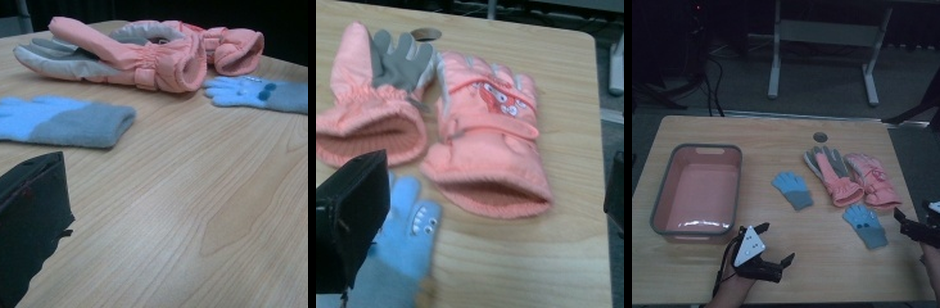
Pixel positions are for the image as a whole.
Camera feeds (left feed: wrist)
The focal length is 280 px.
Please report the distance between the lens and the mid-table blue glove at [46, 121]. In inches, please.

Close to 9.3 inches.

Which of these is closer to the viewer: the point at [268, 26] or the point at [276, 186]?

That would be the point at [276, 186].

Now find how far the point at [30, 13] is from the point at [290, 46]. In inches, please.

The distance is about 49.9 inches.

